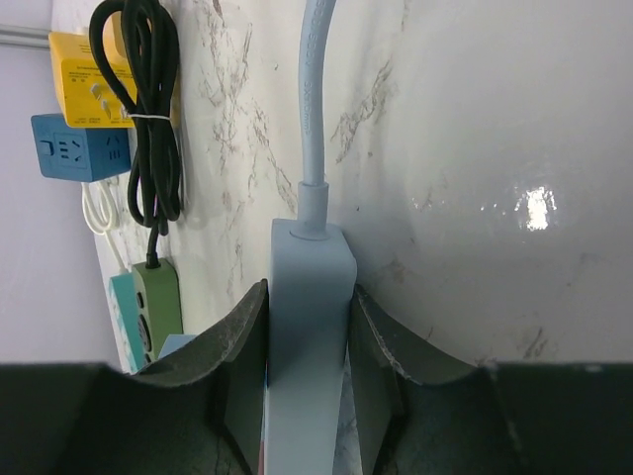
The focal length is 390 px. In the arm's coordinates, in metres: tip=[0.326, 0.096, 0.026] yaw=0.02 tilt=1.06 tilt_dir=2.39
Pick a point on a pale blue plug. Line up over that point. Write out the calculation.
Pale blue plug: pixel (312, 256)
Spot straight below the gripper: (343, 283)
Gap right in the picture ≈ 0.019 m (measured parallel to the ground, though from here the point appears left of the landing spot)
Gap up in the picture ≈ 0.021 m
Picture right, in the arm's axes = (cos(yaw), sin(yaw)) = (cos(0.02), sin(0.02)) = (1.000, 0.020)
Picture up, in the arm's axes = (-sin(yaw), cos(yaw)) = (-0.020, 1.000)
Move = gap right × picture right + gap up × picture up = 0.019 × (1.000, 0.020) + 0.021 × (-0.020, 1.000) = (0.019, 0.021) m
New position = tip + move = (0.326, 0.096) + (0.019, 0.021) = (0.345, 0.117) m
Distance to move = √(0.019² + 0.021²) = 0.028 m
Already lined up (within 0.02 m)? 0.028 ≥ 0.02, so no
